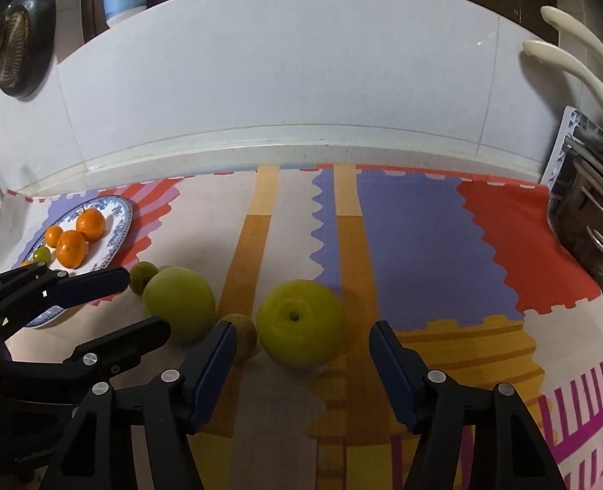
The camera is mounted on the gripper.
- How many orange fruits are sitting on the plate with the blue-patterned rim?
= There are three orange fruits clearly visible on the plate.
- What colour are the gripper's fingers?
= The gripper's fingers are black.
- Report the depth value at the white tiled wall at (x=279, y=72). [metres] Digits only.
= 0.228
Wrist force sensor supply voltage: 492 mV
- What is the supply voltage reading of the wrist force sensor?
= 492 mV
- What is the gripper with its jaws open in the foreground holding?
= Nothing; its jaws are empty.
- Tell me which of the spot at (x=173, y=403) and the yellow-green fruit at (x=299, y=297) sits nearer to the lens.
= spot at (x=173, y=403)
